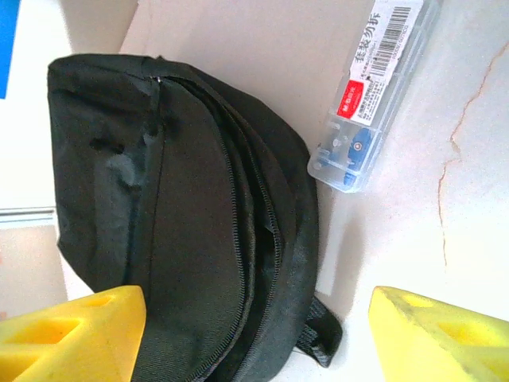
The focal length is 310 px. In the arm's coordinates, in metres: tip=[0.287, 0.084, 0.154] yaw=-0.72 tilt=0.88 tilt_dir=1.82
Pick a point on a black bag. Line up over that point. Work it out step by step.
Black bag: pixel (186, 191)
Where the gripper would land: (417, 244)
Offset right in the picture ~ -0.164 m
Offset up in the picture ~ 0.031 m
Picture right, in the arm's axes = (cos(yaw), sin(yaw)) = (cos(-0.72), sin(-0.72)) = (0.752, -0.659)
Picture up, in the arm's axes = (-sin(yaw), cos(yaw)) = (0.659, 0.752)
Move = offset right * picture right + offset up * picture up = -0.164 * (0.752, -0.659) + 0.031 * (0.659, 0.752) = (-0.103, 0.131) m
Goal = tip + move = (0.287, 0.084) + (-0.103, 0.131) = (0.184, 0.215) m
Distance to move = sqrt((-0.103)**2 + 0.131**2) = 0.167 m
Lined up to begin with (within 0.02 m)? 0.167 >= 0.02, so no
